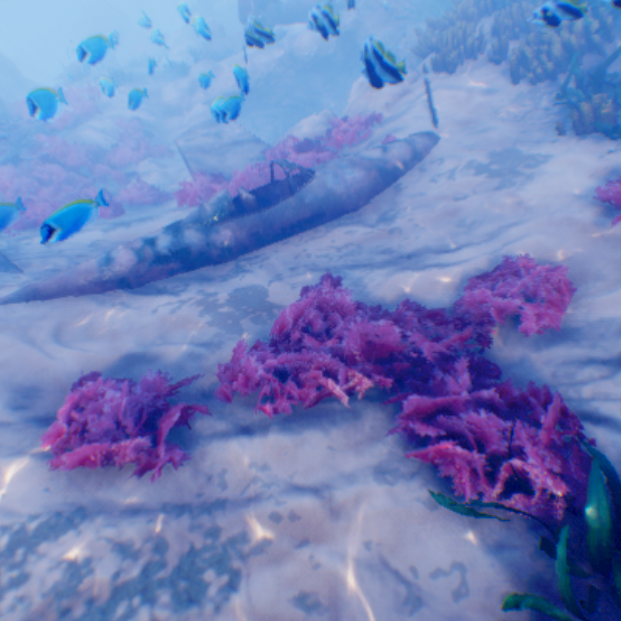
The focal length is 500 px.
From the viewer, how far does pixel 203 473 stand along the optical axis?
4.74 metres

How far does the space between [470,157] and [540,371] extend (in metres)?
5.31

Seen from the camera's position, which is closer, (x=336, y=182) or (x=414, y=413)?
(x=414, y=413)

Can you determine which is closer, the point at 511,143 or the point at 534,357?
the point at 534,357

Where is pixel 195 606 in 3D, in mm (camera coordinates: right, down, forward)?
(-909, 2302, 3870)

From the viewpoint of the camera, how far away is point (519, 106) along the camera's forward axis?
34.1 ft

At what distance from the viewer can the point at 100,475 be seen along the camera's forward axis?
15.6ft

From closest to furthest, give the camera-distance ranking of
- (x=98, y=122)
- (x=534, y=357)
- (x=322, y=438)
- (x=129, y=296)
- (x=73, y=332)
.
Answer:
(x=322, y=438)
(x=534, y=357)
(x=73, y=332)
(x=129, y=296)
(x=98, y=122)

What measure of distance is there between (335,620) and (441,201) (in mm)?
6531

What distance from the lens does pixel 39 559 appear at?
13.6 ft

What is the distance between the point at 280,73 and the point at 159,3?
49172 mm

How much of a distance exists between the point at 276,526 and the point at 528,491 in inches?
81.7

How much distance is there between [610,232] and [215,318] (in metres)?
5.15

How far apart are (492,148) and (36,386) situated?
27.7ft

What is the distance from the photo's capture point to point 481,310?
19.0ft

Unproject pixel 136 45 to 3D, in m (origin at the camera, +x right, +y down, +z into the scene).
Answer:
(-13.58, -20.51, 37.41)

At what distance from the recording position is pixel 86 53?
668 cm

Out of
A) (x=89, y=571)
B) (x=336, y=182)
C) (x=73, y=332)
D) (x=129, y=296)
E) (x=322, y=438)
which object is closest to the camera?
(x=89, y=571)

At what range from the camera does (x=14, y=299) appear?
23.0 feet

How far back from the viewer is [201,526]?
4346 mm

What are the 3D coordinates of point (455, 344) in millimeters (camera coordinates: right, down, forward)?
(1538, 364, 5482)

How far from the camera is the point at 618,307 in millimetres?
5564

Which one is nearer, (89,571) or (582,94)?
(89,571)
